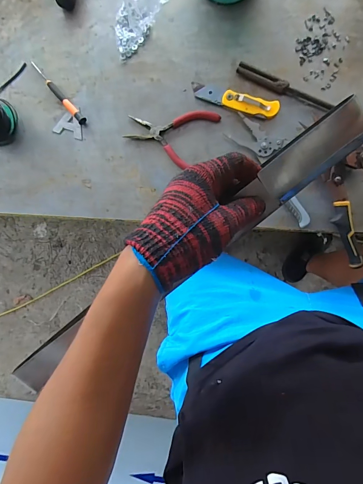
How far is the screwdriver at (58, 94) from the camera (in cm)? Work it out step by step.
Opposite edges: (31, 63), (86, 123)
Real span across the line of sight ≈ 13.9 cm
Apparent span = √((86 - 31)² + (123 - 63)²) = 81 px
Focal length ≈ 310 px
Depth = focal length · real span / apparent span = 310 · 13.9 / 81 = 53.2 cm
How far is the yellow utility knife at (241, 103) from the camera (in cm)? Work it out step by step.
Opposite edges: (193, 91), (278, 111)
Real span across the line of sight ≈ 14.2 cm
Apparent span = √((278 - 193)² + (111 - 91)²) = 87 px
Depth = focal length · real span / apparent span = 310 · 14.2 / 87 = 50.6 cm
